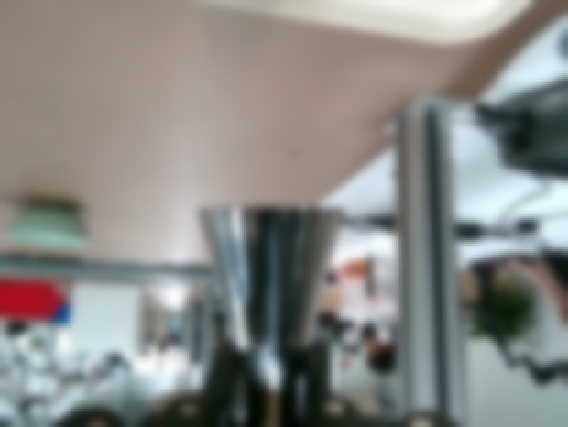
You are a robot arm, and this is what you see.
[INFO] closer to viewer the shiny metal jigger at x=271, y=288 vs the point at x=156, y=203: The shiny metal jigger at x=271, y=288.
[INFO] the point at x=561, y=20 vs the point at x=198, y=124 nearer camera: The point at x=561, y=20.
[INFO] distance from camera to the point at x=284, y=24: 346 millimetres.
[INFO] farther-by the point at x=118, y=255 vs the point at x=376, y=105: 979 millimetres.
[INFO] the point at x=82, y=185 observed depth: 767 millimetres.
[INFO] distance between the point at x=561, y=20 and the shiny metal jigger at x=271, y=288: 310 millimetres.
